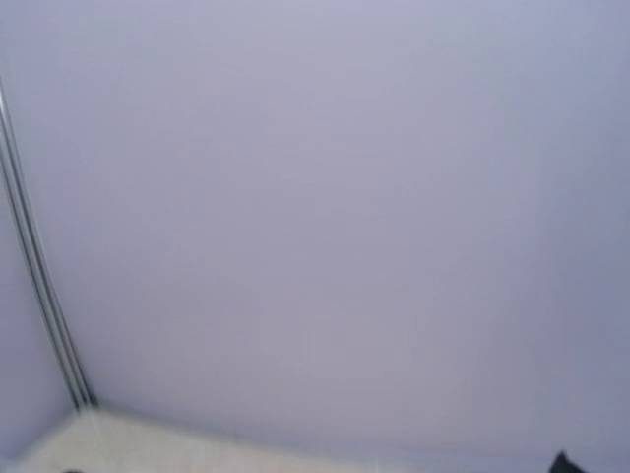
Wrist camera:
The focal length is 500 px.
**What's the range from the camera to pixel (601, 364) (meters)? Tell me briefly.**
Along the camera's viewing axis, pixel (601, 364) is 0.601 m out.

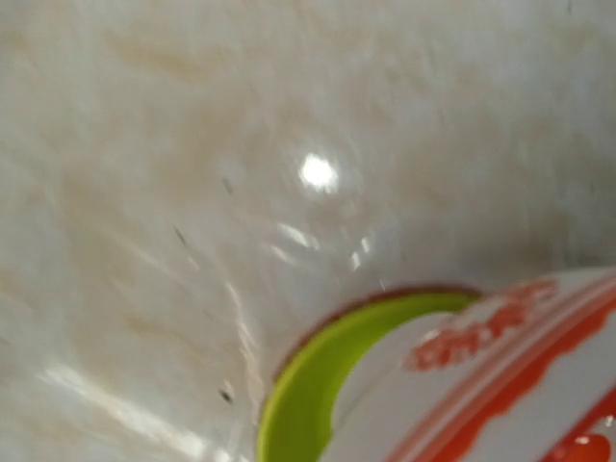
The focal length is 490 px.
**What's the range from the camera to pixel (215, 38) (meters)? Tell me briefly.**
Along the camera's viewing axis, pixel (215, 38) is 0.229 m out.

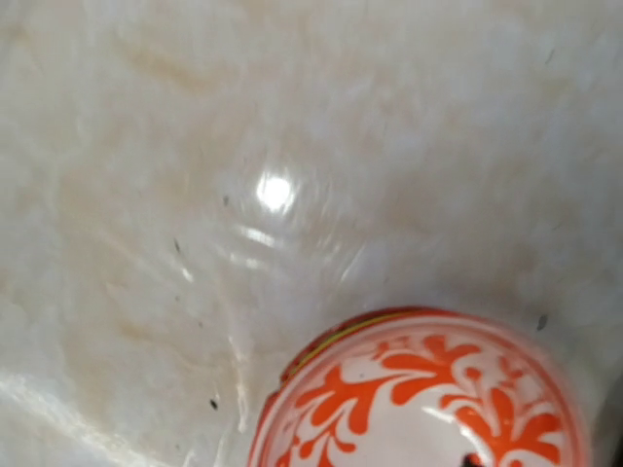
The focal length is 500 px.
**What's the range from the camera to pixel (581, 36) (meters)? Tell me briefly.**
Along the camera's viewing axis, pixel (581, 36) is 0.240 m out.

